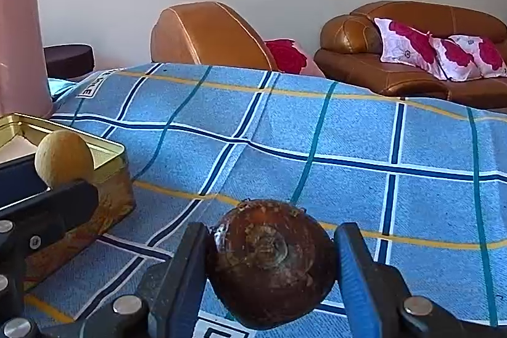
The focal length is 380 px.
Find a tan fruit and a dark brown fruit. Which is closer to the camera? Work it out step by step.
Tan fruit: pixel (64, 159), depth ≈ 13.8 cm
Dark brown fruit: pixel (272, 263), depth ≈ 10.7 cm
Compare the depths: 10.7 < 13.8
Closer to the camera: dark brown fruit
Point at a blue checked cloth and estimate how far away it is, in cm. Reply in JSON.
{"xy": [502, 218], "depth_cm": 26.7}
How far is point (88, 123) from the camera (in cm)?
42.6
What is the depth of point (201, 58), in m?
1.271
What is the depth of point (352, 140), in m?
0.353
